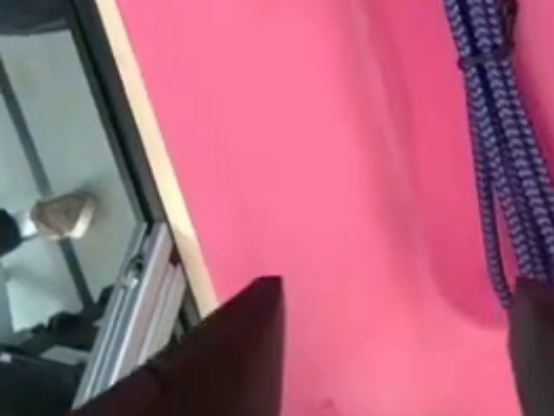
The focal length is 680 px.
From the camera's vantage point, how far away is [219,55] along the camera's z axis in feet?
0.50

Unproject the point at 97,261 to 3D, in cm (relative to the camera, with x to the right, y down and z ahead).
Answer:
(-48.9, 14.7, 195.1)

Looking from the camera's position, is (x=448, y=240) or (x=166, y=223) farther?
(x=166, y=223)

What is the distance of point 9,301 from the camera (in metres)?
2.36

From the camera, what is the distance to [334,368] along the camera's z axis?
0.585ft

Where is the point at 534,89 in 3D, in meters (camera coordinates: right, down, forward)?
(0.060, -0.028, 0.154)

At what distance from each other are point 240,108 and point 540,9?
71 mm

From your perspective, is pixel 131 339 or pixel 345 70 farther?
pixel 131 339

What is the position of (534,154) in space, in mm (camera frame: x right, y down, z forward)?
(61, -13, 157)

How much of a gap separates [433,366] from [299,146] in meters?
0.07

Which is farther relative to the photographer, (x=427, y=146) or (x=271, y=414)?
(x=427, y=146)

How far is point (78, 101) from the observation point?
173.0 cm

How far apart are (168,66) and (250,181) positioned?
0.106ft

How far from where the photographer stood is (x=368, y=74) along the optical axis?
0.18 m

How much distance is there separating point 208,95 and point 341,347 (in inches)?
2.95

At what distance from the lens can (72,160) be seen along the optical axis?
72.94 inches

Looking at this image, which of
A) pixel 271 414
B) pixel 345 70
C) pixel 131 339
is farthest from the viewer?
pixel 131 339

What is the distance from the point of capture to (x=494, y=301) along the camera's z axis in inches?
7.22

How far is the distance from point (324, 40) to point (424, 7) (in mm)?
27

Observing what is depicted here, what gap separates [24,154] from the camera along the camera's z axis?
6.561 ft

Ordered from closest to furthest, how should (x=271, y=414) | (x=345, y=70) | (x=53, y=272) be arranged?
(x=271, y=414) < (x=345, y=70) < (x=53, y=272)

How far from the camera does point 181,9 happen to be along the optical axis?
0.478 feet

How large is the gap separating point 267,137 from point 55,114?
1768 millimetres
